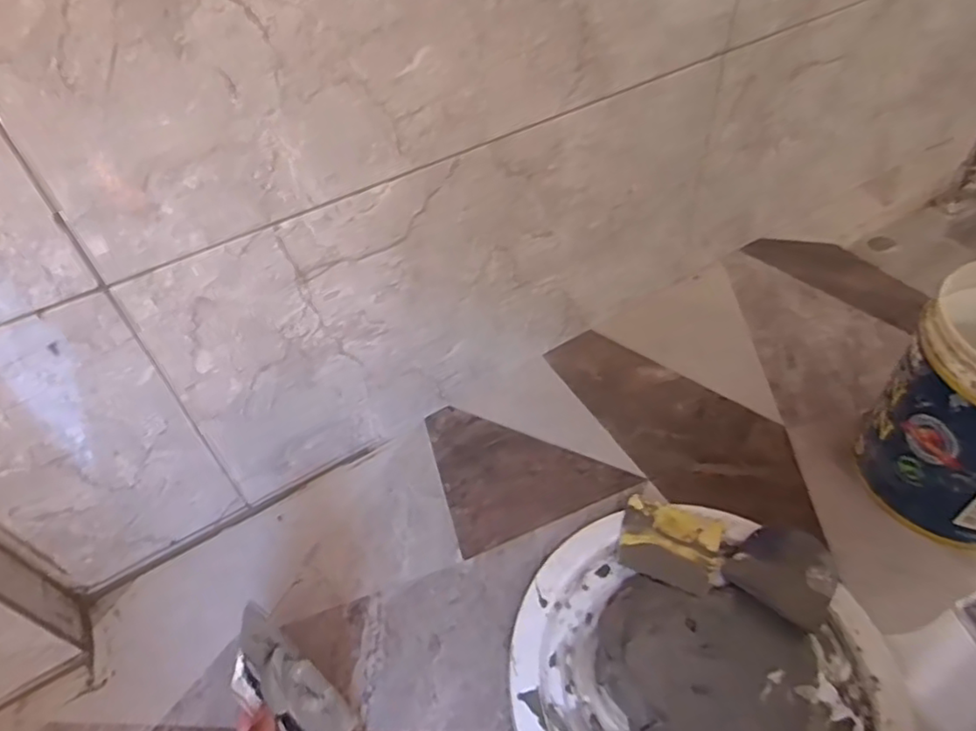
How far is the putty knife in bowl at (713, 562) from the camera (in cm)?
55.6
